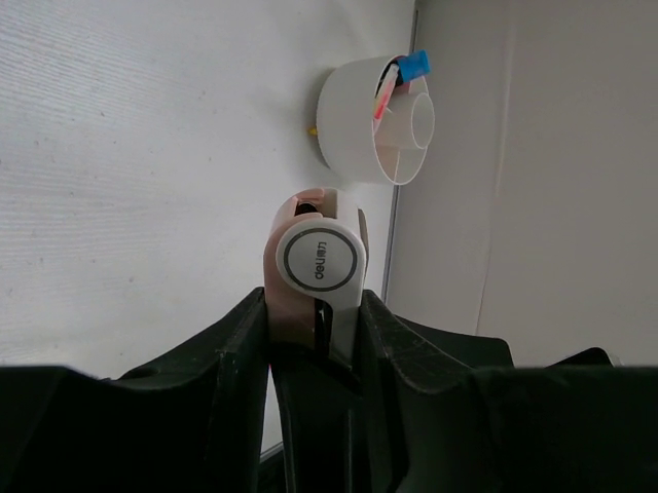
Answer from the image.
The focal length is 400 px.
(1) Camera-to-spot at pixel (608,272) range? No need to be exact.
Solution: Approx. 23 inches.
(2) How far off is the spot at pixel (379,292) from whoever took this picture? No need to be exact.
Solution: Approx. 28 inches.
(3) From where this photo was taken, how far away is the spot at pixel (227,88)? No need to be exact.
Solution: Approx. 15 inches.
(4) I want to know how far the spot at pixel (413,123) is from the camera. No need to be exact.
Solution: Approx. 19 inches.
